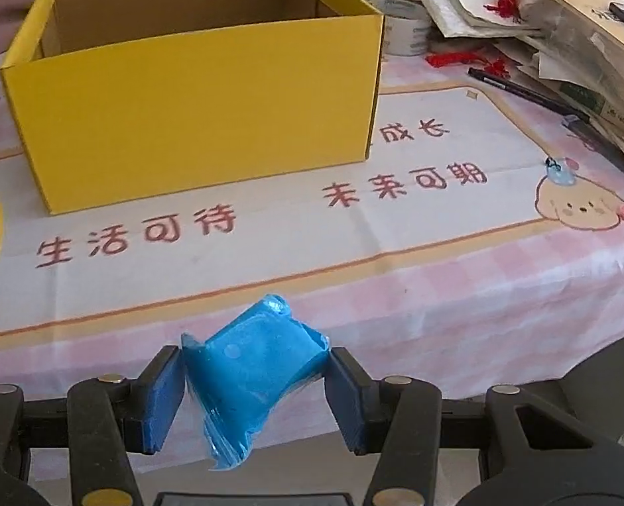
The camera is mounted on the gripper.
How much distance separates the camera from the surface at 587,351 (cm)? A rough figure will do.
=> 43 centimeters
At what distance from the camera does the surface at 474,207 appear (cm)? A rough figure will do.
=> 35 centimeters
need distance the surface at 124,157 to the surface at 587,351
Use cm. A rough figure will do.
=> 45 centimeters
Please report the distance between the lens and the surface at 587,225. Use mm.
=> 345 millimeters
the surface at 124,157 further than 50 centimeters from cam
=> no
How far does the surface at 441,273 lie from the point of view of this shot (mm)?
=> 302 millimeters
